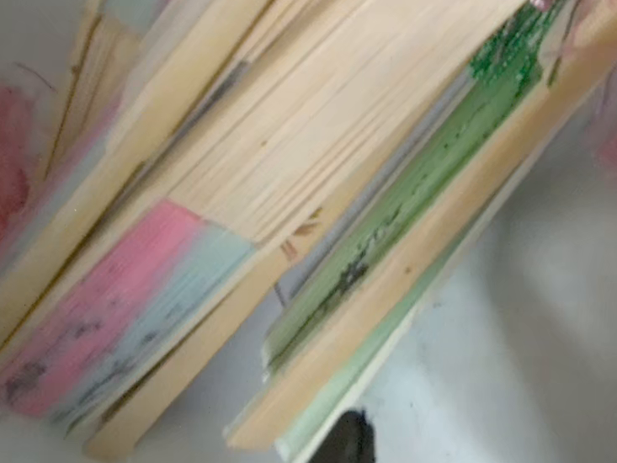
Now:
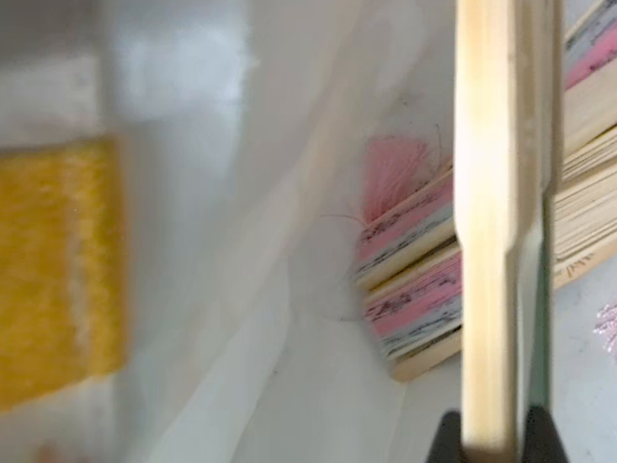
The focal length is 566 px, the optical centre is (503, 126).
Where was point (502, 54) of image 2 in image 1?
moved
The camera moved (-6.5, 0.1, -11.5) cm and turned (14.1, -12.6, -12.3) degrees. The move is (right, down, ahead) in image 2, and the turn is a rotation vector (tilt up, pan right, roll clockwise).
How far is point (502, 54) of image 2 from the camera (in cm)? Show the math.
Same point in image 1: it moved, so can't triangulate
Depth by eye ≈ 8.8 cm
